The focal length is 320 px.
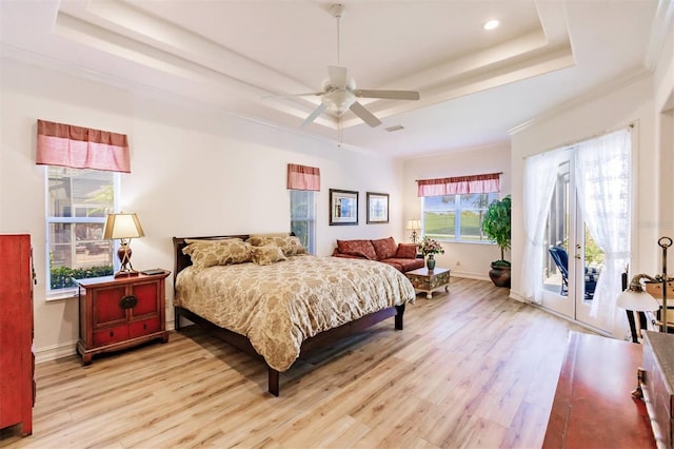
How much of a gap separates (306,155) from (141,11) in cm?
306

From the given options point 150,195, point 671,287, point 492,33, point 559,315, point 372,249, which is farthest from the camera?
point 372,249

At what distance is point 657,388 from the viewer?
833mm

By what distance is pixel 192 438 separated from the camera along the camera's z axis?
1.98m

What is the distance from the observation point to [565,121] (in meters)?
4.11

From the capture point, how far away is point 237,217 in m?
4.52

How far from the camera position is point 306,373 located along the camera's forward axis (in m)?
2.81

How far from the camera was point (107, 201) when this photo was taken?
3451mm

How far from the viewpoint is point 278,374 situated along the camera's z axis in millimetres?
2484

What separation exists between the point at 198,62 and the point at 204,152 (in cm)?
114

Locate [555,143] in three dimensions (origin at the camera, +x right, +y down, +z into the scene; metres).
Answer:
(2.97, -1.10, 4.29)

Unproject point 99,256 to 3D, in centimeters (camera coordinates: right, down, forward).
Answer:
(-258, 35, 342)

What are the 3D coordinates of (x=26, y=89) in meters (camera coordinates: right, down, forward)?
(-2.86, -1.25, 2.91)

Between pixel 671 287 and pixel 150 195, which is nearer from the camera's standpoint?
pixel 671 287

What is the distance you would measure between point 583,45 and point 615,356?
2.66 meters

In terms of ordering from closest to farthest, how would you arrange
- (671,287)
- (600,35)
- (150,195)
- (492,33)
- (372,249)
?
(671,287) < (600,35) < (492,33) < (150,195) < (372,249)

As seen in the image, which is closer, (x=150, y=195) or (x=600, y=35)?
(x=600, y=35)

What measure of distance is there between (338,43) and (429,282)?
3.82 metres

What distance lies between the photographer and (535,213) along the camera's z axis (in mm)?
4707

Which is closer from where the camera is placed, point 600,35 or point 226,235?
point 600,35

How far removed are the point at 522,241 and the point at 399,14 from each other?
3.94 m

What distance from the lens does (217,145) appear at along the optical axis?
4.28 metres

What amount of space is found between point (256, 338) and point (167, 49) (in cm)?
287
